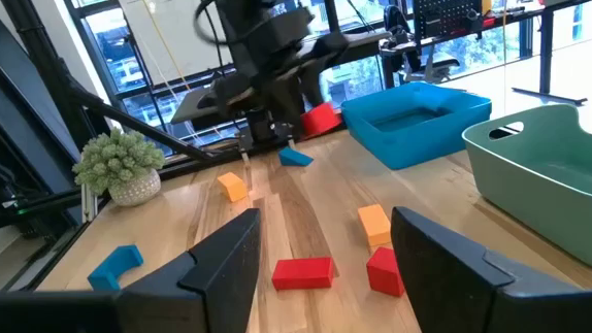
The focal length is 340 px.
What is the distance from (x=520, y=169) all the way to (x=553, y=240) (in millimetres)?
75

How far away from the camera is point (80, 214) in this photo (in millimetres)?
708

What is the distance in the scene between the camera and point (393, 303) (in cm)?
30.0

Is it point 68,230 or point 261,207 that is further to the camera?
point 68,230

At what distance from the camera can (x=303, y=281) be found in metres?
0.337

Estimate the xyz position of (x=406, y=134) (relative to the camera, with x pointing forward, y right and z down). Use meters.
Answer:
(0.496, 0.165, -0.048)

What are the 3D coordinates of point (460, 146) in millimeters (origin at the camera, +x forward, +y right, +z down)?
(529, 262, -31)

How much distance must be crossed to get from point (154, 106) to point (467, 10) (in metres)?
2.693

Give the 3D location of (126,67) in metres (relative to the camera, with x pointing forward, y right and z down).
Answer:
(2.975, -1.518, -0.886)

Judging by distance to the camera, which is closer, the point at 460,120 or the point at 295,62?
the point at 295,62

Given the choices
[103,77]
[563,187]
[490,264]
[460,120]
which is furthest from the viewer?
[103,77]

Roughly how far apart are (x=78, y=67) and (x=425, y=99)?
2.971 meters

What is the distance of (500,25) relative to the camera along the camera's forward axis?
2477 millimetres

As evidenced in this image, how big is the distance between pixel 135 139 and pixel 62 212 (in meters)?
0.256

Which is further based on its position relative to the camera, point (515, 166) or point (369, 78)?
point (369, 78)

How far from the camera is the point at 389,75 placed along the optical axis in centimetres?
278.3

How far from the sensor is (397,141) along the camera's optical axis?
49.9cm

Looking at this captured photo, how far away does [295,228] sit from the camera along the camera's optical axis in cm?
44.7

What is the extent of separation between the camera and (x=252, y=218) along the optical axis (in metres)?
0.096

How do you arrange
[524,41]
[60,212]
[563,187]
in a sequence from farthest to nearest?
[524,41] > [60,212] > [563,187]

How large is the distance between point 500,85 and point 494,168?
12.106 feet

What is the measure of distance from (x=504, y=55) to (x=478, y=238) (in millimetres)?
3746

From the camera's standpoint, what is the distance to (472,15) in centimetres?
234.1
